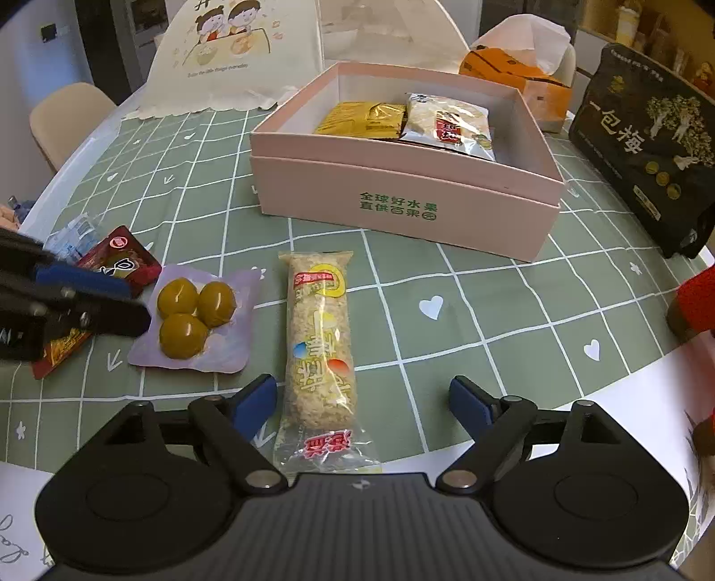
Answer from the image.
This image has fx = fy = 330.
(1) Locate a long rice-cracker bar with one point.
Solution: <320, 330>
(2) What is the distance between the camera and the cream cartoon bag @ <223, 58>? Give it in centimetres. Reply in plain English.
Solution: It's roughly 36.5 centimeters from the lens.
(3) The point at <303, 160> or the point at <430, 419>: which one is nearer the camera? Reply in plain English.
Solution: It looks like the point at <430, 419> is nearer.
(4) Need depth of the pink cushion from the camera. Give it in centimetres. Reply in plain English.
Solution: I'd need a view that shows the pink cushion, and this one doesn't.
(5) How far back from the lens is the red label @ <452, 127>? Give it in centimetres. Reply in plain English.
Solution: Roughly 25.7 centimeters from the viewpoint.
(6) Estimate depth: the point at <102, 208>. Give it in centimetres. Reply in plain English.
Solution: The depth is 25.9 centimeters.
